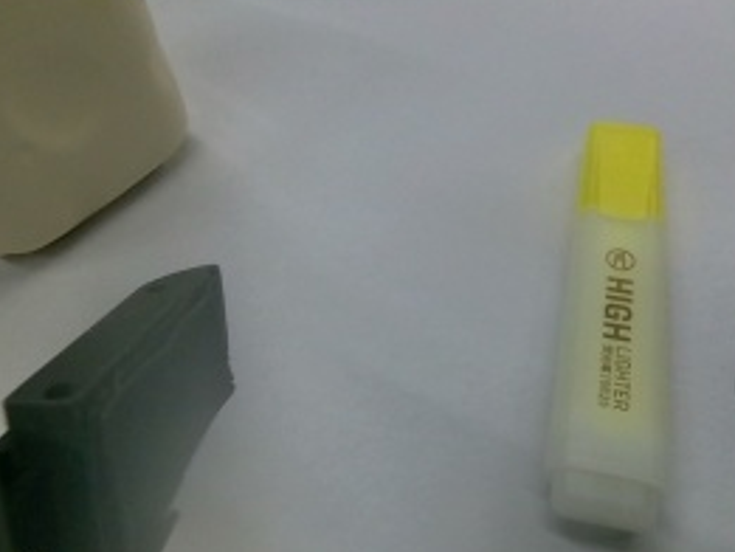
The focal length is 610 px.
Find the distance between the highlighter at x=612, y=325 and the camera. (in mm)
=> 140 millimetres.
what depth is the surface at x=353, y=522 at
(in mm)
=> 135 millimetres.
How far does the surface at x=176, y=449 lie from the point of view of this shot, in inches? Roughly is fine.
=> 3 inches.
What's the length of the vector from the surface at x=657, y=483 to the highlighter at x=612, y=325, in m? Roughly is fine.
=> 0.04 metres.
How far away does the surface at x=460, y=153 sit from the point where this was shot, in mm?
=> 201 millimetres.
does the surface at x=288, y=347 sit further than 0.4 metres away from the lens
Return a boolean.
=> False
